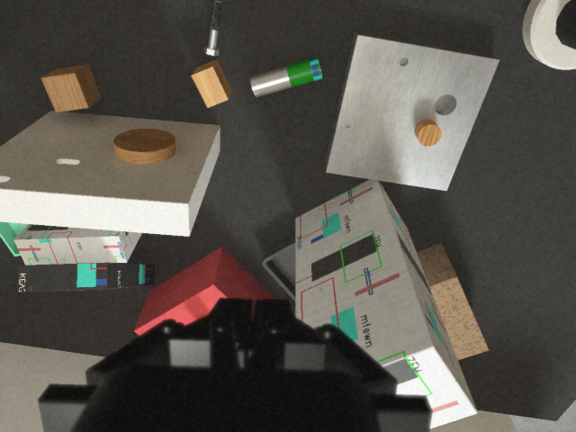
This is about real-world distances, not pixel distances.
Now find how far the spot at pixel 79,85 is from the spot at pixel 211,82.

12.7 centimeters.

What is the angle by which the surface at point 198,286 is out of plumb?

0 degrees.

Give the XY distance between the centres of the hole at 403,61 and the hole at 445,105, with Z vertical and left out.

6.4 centimeters.

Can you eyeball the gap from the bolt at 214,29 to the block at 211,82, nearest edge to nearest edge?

0.5 centimeters.

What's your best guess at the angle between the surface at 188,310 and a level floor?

0 degrees.

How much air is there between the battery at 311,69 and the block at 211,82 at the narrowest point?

2.3 centimeters.

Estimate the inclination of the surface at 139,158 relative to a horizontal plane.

6 degrees.

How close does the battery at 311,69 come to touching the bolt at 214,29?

3.7 centimeters.

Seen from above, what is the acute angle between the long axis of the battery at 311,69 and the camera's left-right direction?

16 degrees.

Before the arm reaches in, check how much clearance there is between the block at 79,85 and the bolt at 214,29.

12.0 centimeters.

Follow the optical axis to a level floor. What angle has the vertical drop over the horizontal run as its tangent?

58 degrees.

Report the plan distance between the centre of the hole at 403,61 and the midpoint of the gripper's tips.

11.7 centimeters.

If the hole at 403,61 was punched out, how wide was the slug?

0.8 centimeters.

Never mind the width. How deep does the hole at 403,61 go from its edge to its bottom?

0.7 centimeters.

